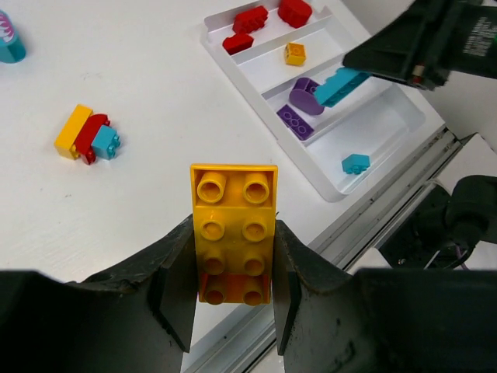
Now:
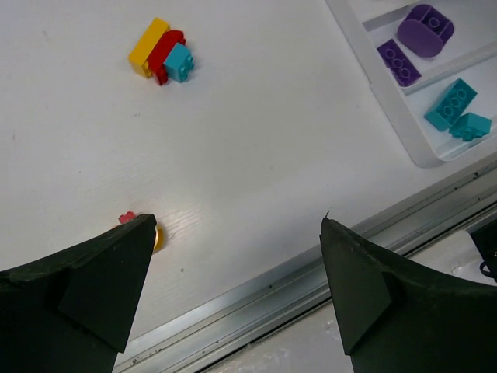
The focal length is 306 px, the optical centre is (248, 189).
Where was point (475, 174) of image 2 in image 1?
[371, 200]
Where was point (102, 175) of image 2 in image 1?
[35, 262]
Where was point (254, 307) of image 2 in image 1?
[214, 361]
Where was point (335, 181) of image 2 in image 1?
hidden
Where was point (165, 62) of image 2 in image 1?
[92, 144]
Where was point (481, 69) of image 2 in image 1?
[354, 120]
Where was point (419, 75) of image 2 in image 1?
[312, 130]
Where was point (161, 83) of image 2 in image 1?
[89, 162]
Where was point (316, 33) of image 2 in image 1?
[225, 104]
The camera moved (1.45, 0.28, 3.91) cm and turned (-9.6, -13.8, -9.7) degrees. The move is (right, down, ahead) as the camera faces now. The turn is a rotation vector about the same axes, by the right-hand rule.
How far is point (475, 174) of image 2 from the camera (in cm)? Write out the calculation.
Same point in image 1: (371, 200)
Lens distortion: small
Without the rotation = (371, 200) rotated by (9.6, 13.8, 9.7) degrees = (468, 177)
Shift in x = 468 - 475 = -7 px, too small to triangulate
Depth by eye ≈ 42.0 cm
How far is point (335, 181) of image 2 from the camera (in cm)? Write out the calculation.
Same point in image 1: hidden, so can't triangulate
Depth by eye ≈ 38.5 cm
